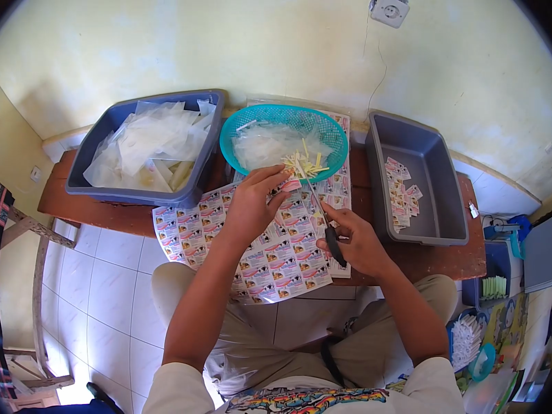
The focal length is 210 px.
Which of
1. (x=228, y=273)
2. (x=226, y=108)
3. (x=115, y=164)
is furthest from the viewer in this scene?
(x=226, y=108)

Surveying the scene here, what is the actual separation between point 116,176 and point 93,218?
0.227 metres

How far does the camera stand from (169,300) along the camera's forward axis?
0.329m

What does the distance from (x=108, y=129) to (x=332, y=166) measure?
76.4 cm

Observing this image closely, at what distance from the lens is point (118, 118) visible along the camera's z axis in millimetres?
551

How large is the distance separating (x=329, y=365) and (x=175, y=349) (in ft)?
1.158

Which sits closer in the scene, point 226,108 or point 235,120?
point 235,120

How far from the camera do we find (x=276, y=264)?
1.583ft

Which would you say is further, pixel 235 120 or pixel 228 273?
pixel 235 120

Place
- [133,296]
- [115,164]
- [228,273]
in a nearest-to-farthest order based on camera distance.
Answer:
[228,273], [115,164], [133,296]

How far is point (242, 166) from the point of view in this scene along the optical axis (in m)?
0.508

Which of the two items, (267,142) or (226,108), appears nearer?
(267,142)

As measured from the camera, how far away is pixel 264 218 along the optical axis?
33.9 cm

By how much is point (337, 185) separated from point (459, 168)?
574 millimetres

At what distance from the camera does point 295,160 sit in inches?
21.37

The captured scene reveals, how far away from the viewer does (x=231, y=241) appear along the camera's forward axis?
1.029ft

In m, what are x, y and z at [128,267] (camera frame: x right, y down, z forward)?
(-0.647, 0.263, 0.738)

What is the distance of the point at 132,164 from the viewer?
42.9 centimetres

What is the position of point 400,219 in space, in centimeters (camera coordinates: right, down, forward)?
(35.5, 3.3, 53.0)

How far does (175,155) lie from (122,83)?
397 mm

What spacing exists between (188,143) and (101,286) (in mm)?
805

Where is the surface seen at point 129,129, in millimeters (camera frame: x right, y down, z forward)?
(-449, -247, 508)

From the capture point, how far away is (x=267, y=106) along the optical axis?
58.3cm
